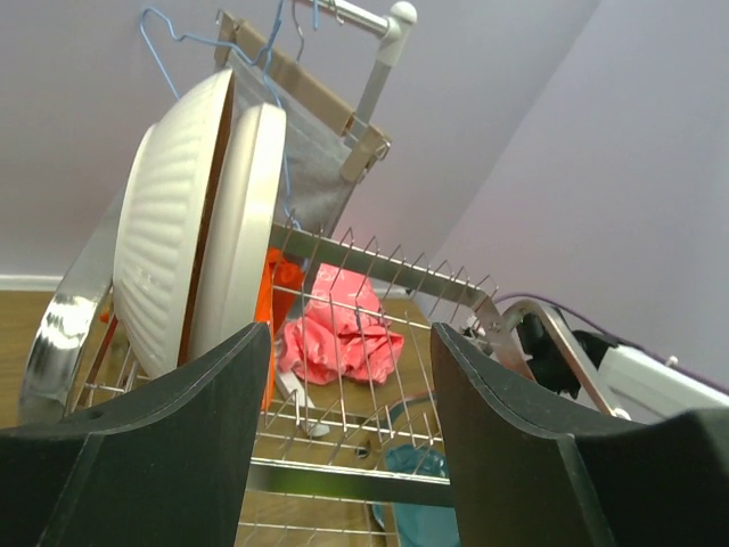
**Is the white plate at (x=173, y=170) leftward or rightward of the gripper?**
left

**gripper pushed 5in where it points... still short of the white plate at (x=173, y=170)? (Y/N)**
N

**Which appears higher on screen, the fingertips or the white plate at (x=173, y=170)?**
the white plate at (x=173, y=170)

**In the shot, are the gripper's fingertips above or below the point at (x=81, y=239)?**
below

